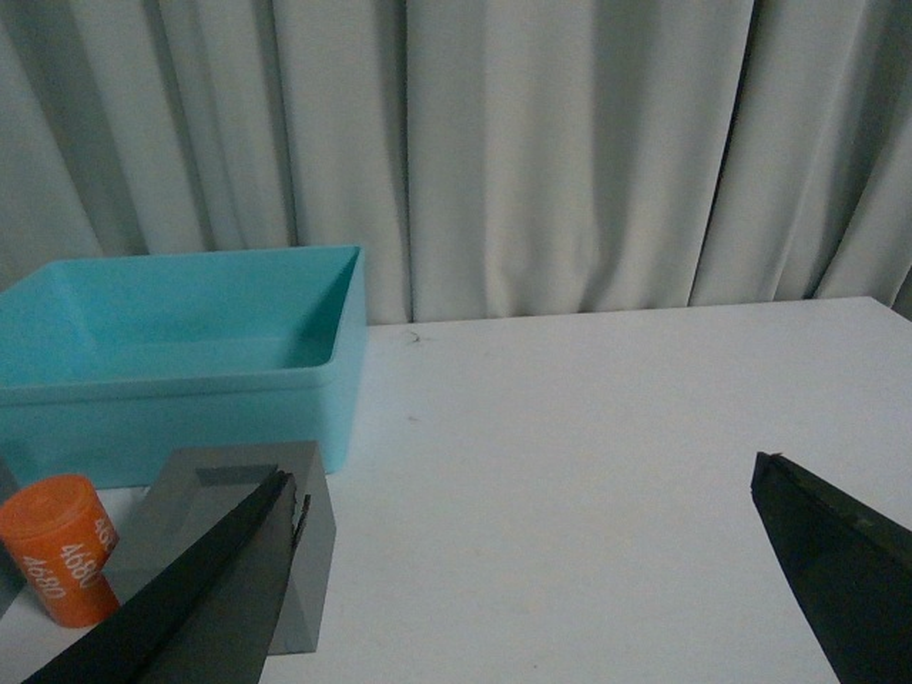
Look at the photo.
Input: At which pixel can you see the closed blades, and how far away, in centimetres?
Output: The camera can't see the closed blades from here.
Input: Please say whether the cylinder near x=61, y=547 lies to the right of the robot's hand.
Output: No
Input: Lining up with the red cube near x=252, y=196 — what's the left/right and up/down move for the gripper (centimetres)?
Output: I don't see any red cube in this image.
